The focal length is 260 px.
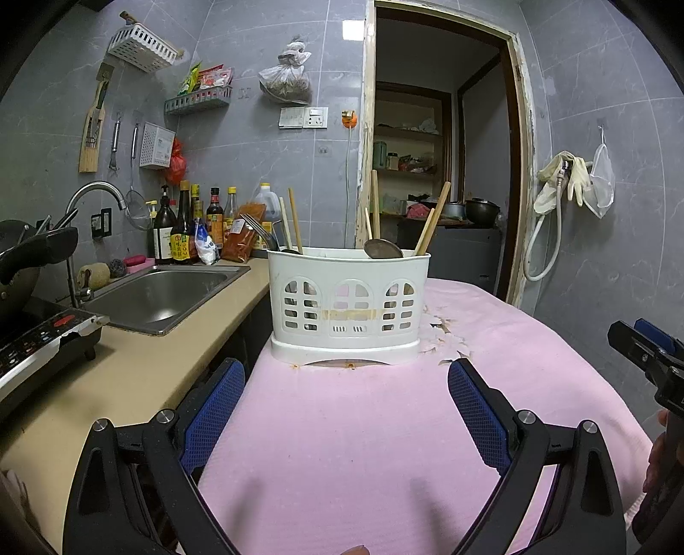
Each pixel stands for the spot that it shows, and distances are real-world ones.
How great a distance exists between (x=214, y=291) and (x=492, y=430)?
1.720 ft

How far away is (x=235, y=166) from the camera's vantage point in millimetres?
827

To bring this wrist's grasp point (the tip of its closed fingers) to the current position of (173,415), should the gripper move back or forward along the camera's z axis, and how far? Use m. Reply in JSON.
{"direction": "back", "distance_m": 0.066}

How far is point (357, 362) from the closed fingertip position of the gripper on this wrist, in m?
0.180

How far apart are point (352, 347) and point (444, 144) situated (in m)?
2.197

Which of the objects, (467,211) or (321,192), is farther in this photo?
(467,211)

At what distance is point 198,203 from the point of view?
764 millimetres

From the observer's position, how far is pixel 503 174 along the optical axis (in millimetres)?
1231

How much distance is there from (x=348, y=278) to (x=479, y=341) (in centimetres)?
24.2

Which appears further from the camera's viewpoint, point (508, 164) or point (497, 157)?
point (497, 157)

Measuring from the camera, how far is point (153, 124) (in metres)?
0.575

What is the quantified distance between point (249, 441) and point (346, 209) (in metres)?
0.825

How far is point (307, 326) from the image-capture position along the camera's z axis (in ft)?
0.935

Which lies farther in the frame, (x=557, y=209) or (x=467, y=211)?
(x=467, y=211)

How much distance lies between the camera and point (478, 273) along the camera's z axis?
4.409 ft

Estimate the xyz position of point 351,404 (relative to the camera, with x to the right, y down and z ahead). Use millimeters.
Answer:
(8, 110, 231)

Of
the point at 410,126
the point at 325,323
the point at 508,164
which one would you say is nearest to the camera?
the point at 325,323

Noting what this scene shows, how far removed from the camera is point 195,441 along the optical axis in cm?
6.2

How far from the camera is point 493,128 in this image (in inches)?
49.37

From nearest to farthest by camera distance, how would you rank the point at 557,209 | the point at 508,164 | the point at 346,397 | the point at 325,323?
1. the point at 346,397
2. the point at 325,323
3. the point at 557,209
4. the point at 508,164

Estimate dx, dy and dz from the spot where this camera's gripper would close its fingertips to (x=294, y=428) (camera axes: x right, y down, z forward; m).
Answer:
(-0.041, 0.082, 0.064)

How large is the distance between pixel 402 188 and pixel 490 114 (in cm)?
102.4

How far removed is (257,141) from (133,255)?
0.588 metres

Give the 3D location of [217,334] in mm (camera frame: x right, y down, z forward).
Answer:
(-177, 66, 337)

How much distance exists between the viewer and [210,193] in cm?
85.1

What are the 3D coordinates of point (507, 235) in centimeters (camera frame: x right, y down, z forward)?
(75.5, -24.5, 102.5)

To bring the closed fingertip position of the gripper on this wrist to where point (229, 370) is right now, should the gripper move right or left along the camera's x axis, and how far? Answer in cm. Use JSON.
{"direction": "left", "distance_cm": 4.6}
